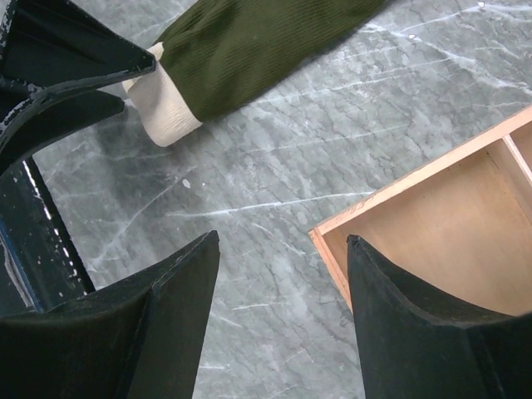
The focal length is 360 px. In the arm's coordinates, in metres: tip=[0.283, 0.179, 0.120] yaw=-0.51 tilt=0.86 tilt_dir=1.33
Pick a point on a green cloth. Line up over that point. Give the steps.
Green cloth: at (237, 41)
Going straight down, the gripper lands at: (316, 224)
Error right in the image ≈ -0.062 m
Error up in the image ≈ 0.119 m
Image right, in the arm's axes = (cos(yaw), sin(yaw)) = (cos(-0.51), sin(-0.51)) = (0.873, -0.488)
Image up, in the arm's axes = (-sin(yaw), cos(yaw)) = (0.488, 0.873)
Move = error right × image right + error up × image up = -0.062 × (0.873, -0.488) + 0.119 × (0.488, 0.873) = (0.004, 0.134) m
New position = tip + move = (0.283, 0.179) + (0.004, 0.134) = (0.287, 0.313) m
Length of the move = √(0.004² + 0.134²) = 0.134 m
Lined up to begin with (within 0.02 m)? 0.134 ≥ 0.02, so no
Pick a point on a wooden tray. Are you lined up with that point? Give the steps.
Wooden tray: at (506, 222)
Going straight down, the gripper lands at: (316, 224)
Error right in the image ≈ 0.109 m
Error up in the image ≈ 0.000 m
Image right, in the arm's axes = (cos(yaw), sin(yaw)) = (cos(-0.51), sin(-0.51)) = (0.873, -0.488)
Image up, in the arm's axes = (-sin(yaw), cos(yaw)) = (0.488, 0.873)
Move = error right × image right + error up × image up = 0.109 × (0.873, -0.488) + 0.000 × (0.488, 0.873) = (0.095, -0.053) m
New position = tip + move = (0.283, 0.179) + (0.095, -0.053) = (0.378, 0.126) m
Length of the move = √(0.095² + (-0.053)²) = 0.109 m
Lined up (within 0.02 m)? 0.109 ≥ 0.02, so no
